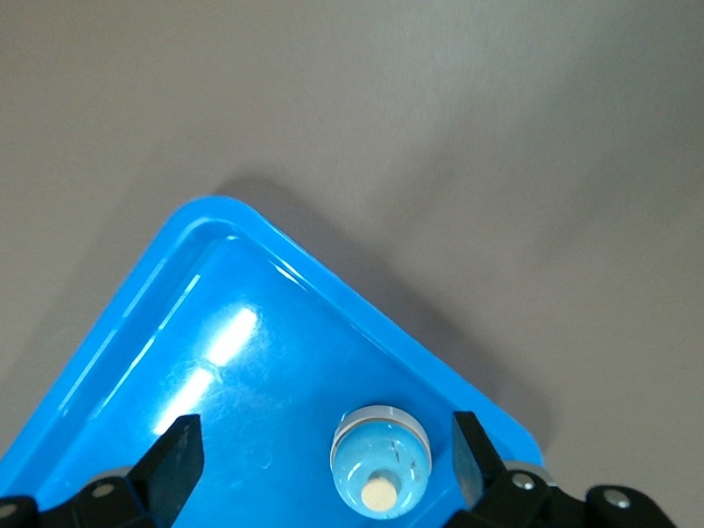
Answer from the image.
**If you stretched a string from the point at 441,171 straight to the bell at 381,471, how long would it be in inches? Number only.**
7.0

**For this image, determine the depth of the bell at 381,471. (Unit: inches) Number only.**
9.6

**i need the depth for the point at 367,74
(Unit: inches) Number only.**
9.7

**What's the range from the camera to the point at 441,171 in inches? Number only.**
9.9

